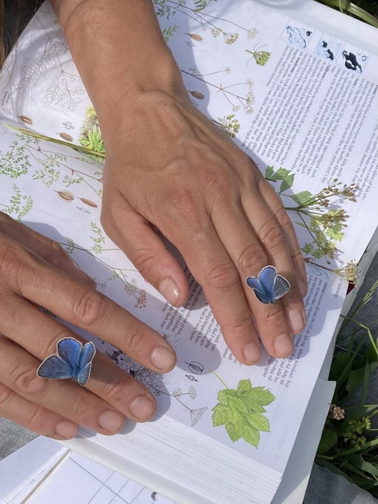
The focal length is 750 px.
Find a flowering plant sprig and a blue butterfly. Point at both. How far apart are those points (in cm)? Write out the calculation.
Flowering plant sprig: pixel (319, 216), depth ≈ 49.6 cm
Blue butterfly: pixel (69, 361), depth ≈ 38.5 cm
Gap across the image ≈ 16.8 cm
Depth gap = 49.6 − 38.5 = 11.1 cm
Total distance = √(gap across the image² + depth gap²) = √(16.8² + 11.1²) = 20.1 cm
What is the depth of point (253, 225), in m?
0.45
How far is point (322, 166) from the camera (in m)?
0.50
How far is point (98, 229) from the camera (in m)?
0.47
